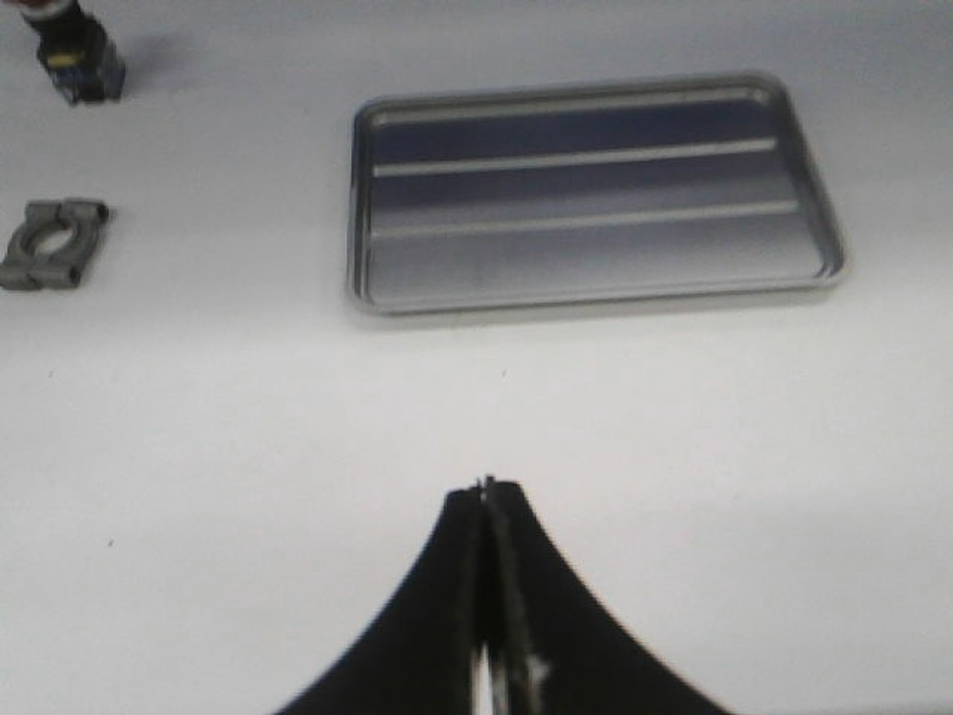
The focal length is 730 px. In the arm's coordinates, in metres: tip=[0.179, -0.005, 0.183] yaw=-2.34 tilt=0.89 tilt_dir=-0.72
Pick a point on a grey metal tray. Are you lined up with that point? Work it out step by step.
Grey metal tray: pixel (676, 186)
Going straight down, the gripper lands at: (527, 675)
Gap right in the picture ≈ 0.089 m
Gap up in the picture ≈ 0.228 m
Picture right, in the arm's axes = (cos(yaw), sin(yaw)) = (cos(-2.34), sin(-2.34)) = (-0.696, -0.718)
Picture up, in the arm's axes = (-sin(yaw), cos(yaw)) = (0.718, -0.696)
Move = gap right * picture right + gap up * picture up = 0.089 * (-0.696, -0.718) + 0.228 * (0.718, -0.696) = (0.102, -0.223) m
Target = tip + move = (0.179, -0.005) + (0.102, -0.223) = (0.281, -0.228) m
Distance to move = sqrt(0.102^2 + (-0.223)^2) = 0.245 m
Lined up (within 0.02 m)? 0.245 >= 0.02, so no
